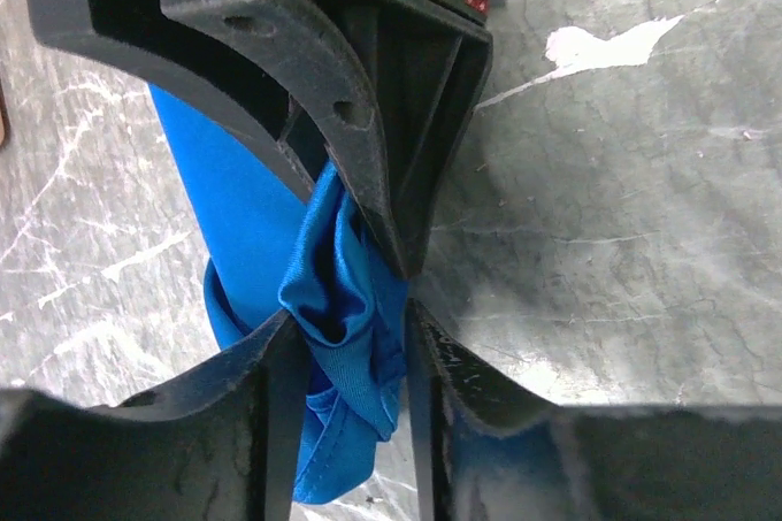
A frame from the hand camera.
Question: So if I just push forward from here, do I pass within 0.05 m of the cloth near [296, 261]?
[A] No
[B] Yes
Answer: B

